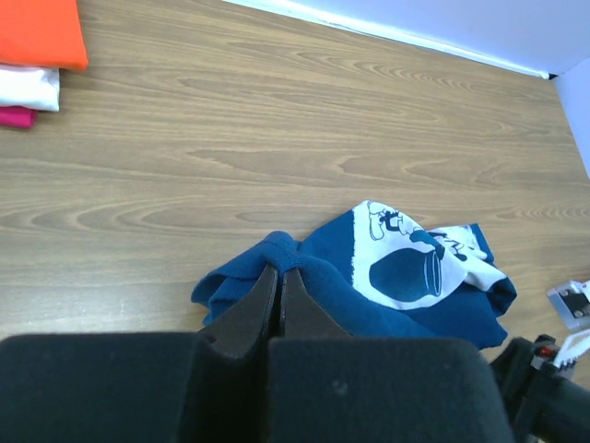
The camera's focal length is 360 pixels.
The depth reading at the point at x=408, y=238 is 41.7 cm.
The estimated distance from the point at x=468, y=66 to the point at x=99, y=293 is 68.5 cm.
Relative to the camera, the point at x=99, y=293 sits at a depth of 32.4 cm.
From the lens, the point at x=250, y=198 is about 40.9 cm away.
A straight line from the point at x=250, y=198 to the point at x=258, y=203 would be 1.1 cm long.
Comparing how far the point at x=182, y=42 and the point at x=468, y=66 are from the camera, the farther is the point at x=468, y=66.
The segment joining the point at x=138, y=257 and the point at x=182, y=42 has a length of 27.0 cm.
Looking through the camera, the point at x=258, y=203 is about 41.0 cm away.
